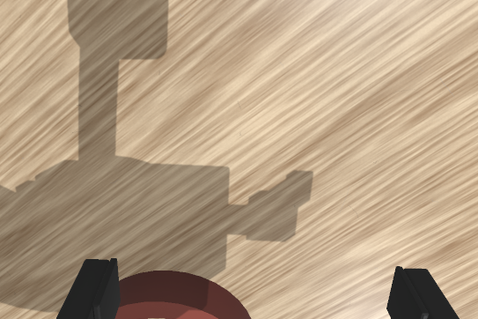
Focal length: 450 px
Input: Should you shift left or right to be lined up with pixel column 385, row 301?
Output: Right.
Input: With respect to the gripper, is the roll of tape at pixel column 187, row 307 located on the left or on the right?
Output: Left.
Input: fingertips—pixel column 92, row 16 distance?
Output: Approx. 12.8 cm.
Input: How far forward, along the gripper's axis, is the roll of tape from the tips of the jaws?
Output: Approx. 6.7 cm.
